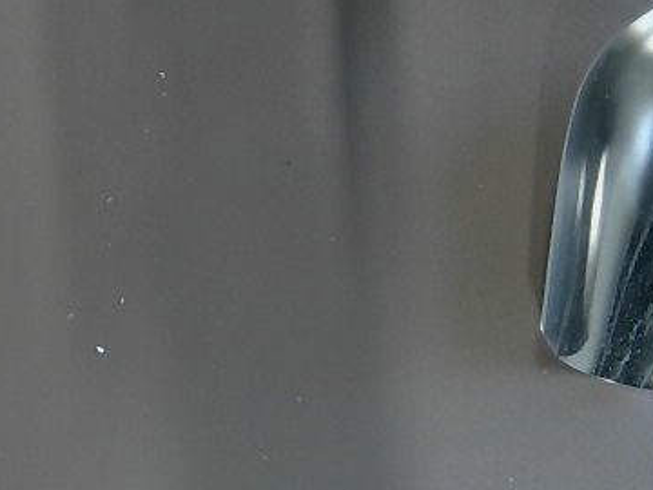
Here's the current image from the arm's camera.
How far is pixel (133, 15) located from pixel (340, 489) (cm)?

21.5 centimetres

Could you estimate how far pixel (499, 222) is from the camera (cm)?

33.7 centimetres

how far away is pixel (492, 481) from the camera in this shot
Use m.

0.338 metres

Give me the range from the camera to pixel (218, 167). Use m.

0.349 metres

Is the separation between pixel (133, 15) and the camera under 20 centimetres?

no

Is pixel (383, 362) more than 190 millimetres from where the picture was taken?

yes

